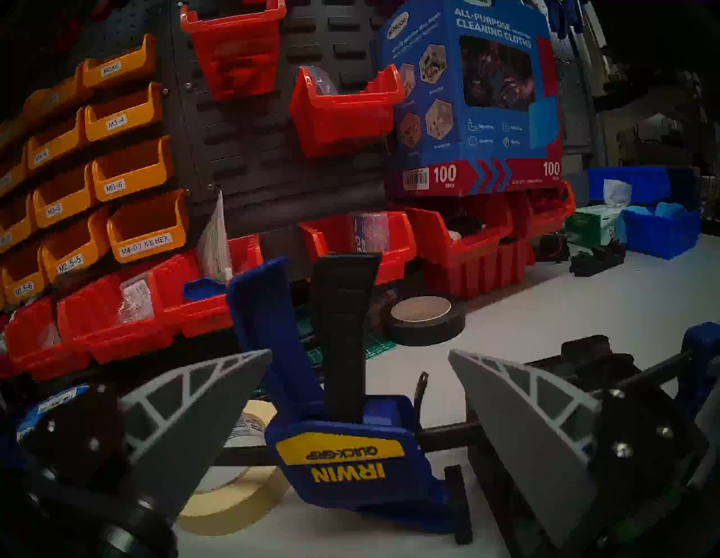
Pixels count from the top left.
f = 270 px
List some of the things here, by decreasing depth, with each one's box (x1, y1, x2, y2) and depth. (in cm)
red plastic bin: [298, 211, 417, 285], 40.8 cm
yellow plastic bin: [108, 189, 188, 263], 33.4 cm
black tape roll: [381, 294, 466, 346], 32.5 cm
yellow plastic bin: [92, 136, 174, 202], 32.1 cm
red plastic bin: [290, 64, 405, 157], 27.7 cm
yellow plastic bin: [85, 82, 162, 141], 25.9 cm
red plastic bin: [57, 262, 173, 364], 24.5 cm
red plastic bin: [148, 234, 263, 337], 23.9 cm
red plastic bin: [181, 0, 287, 100], 23.8 cm
beige masking tape roll: [176, 400, 289, 536], 14.0 cm

